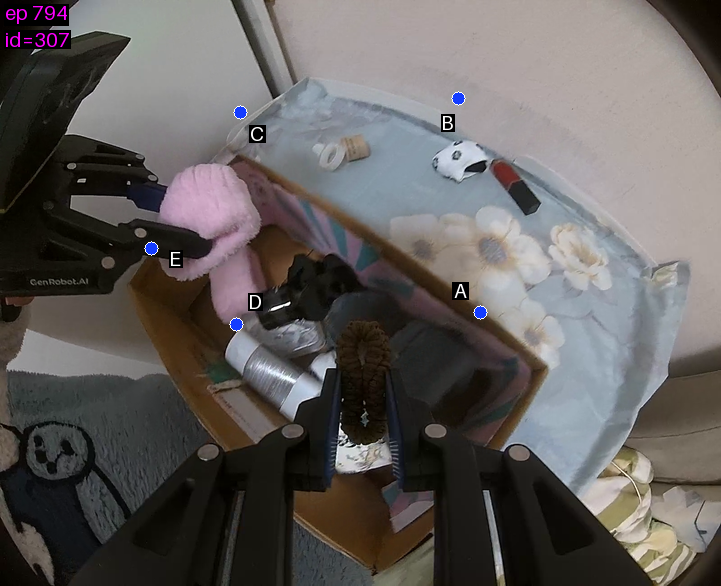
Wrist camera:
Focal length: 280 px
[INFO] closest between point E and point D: point E
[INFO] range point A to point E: 7.0 in
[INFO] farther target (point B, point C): point C
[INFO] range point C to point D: 14.2 in
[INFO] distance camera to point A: 6.0 in
